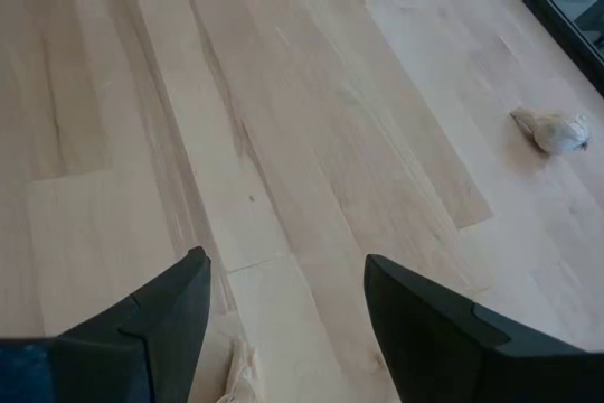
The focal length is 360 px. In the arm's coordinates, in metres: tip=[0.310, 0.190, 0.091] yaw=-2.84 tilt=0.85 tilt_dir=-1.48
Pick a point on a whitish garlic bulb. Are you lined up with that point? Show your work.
Whitish garlic bulb: pixel (558, 130)
Going straight down, the gripper lands at: (234, 318)
Error right in the image: about 0.299 m
Error up in the image: about 0.180 m
Image right, in the arm's axes = (cos(yaw), sin(yaw)) = (cos(-2.84), sin(-2.84)) = (-0.955, -0.297)
Image up, in the arm's axes = (-sin(yaw), cos(yaw)) = (0.297, -0.955)
Move = error right * image right + error up * image up = 0.299 * (-0.955, -0.297) + 0.180 * (0.297, -0.955) = (-0.232, -0.261) m
Target = tip + move = (0.310, 0.190) + (-0.232, -0.261) = (0.078, -0.071) m
Distance to move = sqrt((-0.232)^2 + (-0.261)^2) = 0.349 m
Lined up (within 0.02 m)? 0.349 >= 0.02, so no
